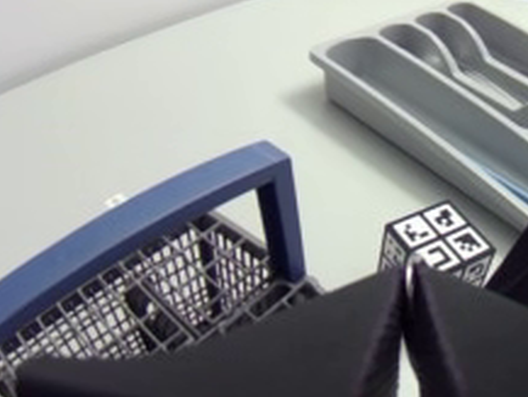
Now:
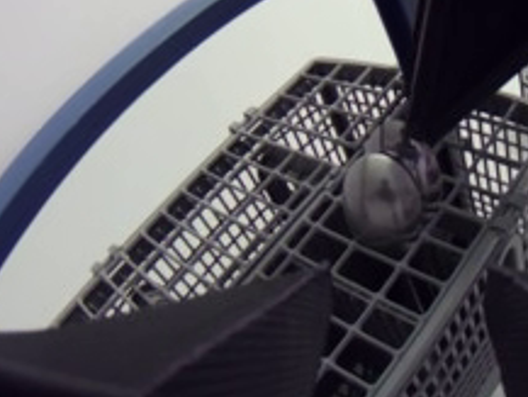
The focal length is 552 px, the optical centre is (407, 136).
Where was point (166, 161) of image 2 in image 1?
[46, 201]
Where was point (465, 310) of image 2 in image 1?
out of view
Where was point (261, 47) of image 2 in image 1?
[162, 108]
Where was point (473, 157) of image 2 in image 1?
hidden
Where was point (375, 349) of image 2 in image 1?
out of view
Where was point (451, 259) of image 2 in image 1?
out of view
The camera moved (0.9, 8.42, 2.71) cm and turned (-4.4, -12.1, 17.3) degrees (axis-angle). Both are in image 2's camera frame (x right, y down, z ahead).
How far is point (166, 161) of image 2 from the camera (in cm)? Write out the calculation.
In image 1: (46, 201)
Lens distortion: too large to triangulate
Estimated depth ≈ 46.8 cm
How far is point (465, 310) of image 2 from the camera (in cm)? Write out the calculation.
In image 1: out of view, so can't triangulate
Estimated depth ≈ 19.4 cm
